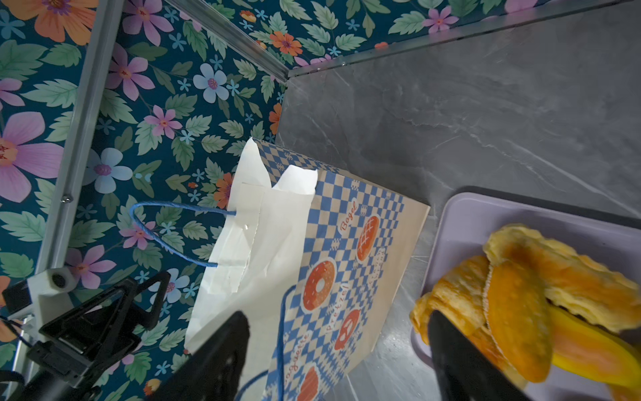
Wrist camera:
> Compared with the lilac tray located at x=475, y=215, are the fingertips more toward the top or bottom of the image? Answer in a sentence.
The fingertips are nearer the bottom of the image than the lilac tray located at x=475, y=215.
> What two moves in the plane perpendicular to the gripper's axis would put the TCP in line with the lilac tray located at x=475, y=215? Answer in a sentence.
Move 225 mm to the right and 101 mm down.
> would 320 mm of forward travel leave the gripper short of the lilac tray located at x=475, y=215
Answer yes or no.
no
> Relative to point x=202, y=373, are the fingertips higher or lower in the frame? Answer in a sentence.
In the frame, the fingertips appear higher than point x=202, y=373.
